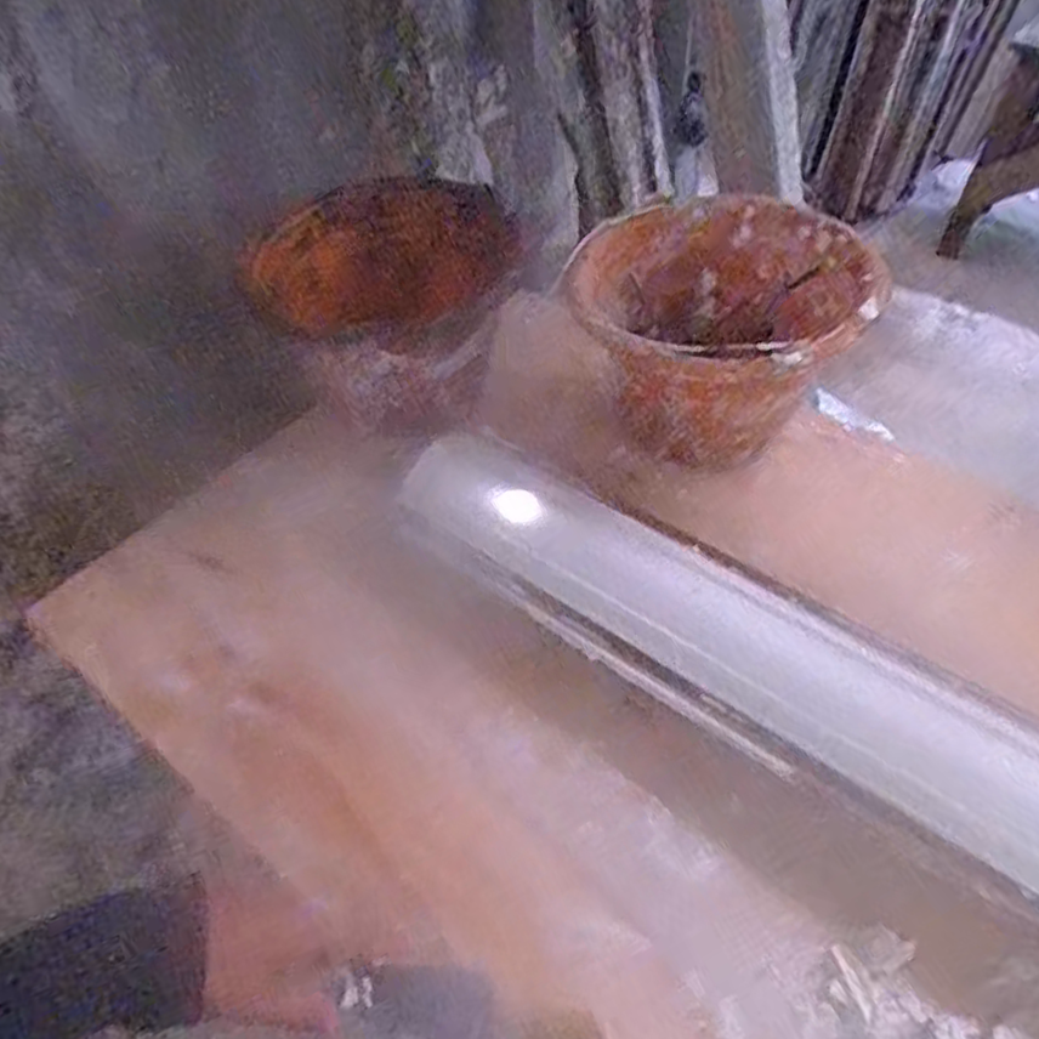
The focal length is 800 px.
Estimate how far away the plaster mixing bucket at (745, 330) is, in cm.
70.5
